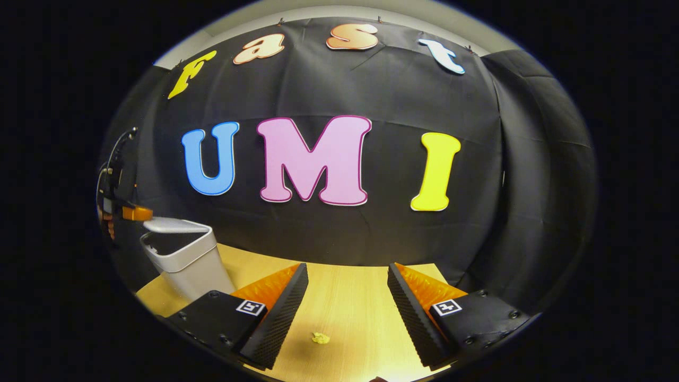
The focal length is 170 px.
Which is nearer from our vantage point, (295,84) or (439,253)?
(295,84)

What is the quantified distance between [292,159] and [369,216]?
0.301 meters

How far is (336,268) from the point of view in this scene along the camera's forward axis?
60.4cm

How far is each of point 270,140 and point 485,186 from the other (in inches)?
29.27

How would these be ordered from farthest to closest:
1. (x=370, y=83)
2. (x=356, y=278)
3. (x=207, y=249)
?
(x=356, y=278)
(x=370, y=83)
(x=207, y=249)

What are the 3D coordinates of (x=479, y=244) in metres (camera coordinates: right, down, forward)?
(0.586, 0.233, 0.511)

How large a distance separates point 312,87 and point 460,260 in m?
0.918

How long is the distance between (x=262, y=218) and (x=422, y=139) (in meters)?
0.596

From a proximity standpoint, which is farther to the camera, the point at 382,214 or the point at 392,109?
the point at 382,214

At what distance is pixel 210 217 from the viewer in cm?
55.6

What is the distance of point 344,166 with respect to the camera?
1.526ft

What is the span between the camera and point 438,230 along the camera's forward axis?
516 mm

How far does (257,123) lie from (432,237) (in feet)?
2.407

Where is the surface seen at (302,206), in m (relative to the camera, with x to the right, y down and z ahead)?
(-0.120, 0.038, 0.519)

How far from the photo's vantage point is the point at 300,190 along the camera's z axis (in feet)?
1.634

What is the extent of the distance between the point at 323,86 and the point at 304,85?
0.186 ft

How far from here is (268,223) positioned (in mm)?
554

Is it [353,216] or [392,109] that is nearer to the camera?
[392,109]

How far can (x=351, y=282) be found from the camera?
0.520m

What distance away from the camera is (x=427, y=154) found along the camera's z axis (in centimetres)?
43.8

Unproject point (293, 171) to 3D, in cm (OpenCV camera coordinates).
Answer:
(-13.8, -8.2, 47.8)

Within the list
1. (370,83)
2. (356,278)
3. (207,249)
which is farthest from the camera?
(356,278)

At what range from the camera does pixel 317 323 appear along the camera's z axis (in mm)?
324
